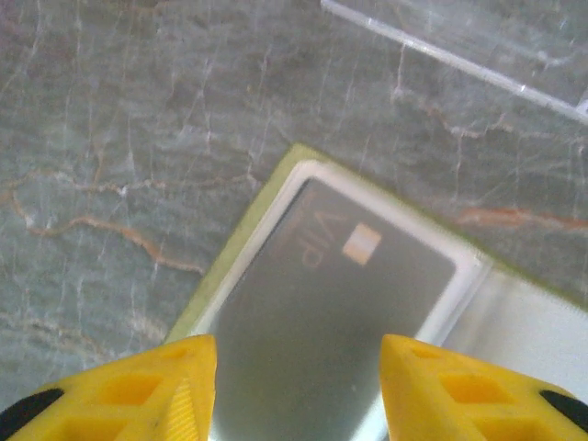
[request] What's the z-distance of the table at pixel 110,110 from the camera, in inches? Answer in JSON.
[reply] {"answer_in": 5.6}
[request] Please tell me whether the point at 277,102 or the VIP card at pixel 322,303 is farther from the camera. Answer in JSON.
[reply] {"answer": "point at 277,102"}
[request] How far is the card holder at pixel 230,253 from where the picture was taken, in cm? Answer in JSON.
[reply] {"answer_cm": 12.6}
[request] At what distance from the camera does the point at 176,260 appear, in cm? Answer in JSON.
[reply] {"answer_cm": 13.0}
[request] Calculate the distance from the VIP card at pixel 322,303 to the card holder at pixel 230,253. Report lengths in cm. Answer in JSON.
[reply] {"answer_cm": 3.7}
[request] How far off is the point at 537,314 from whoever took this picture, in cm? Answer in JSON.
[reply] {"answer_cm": 10.5}
